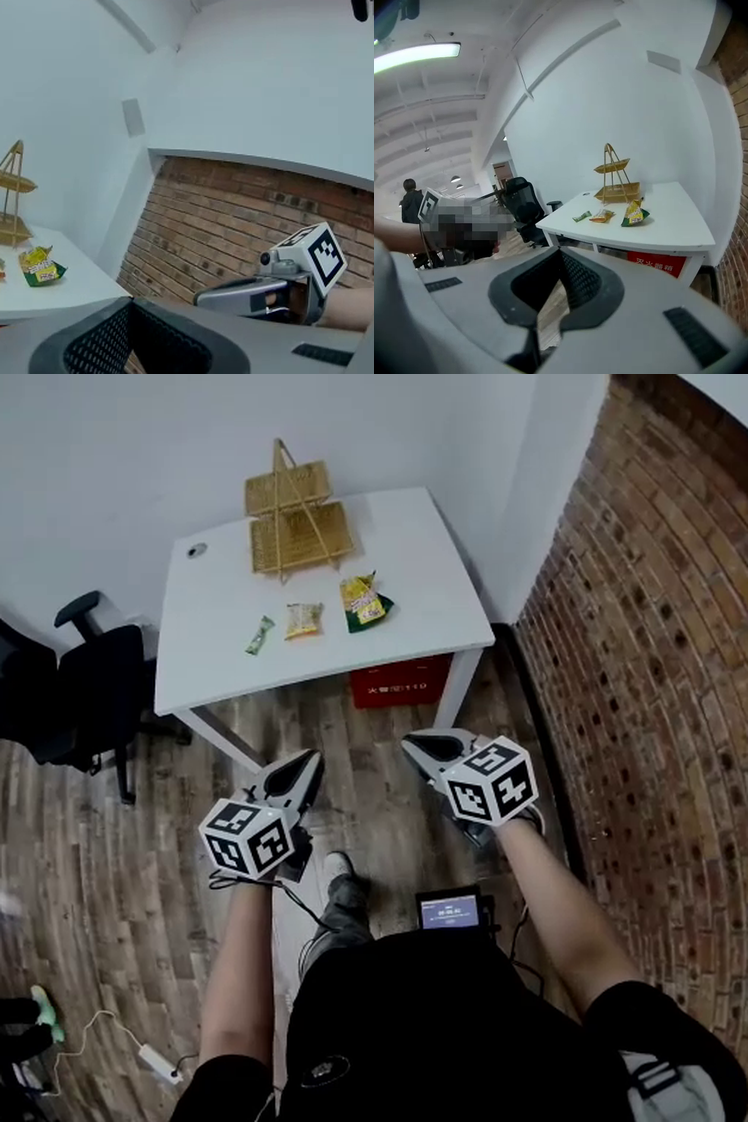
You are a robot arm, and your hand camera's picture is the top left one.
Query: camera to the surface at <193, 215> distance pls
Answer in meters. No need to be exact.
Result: It's about 0.98 m away.
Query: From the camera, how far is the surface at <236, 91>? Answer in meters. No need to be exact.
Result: I'd estimate 0.96 m.
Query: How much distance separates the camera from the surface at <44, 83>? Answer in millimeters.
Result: It's 644 mm away.
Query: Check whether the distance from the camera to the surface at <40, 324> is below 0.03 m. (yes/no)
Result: no
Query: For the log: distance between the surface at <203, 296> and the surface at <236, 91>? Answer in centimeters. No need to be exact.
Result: Roughly 103 cm in a straight line.
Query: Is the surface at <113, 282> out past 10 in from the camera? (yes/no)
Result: yes
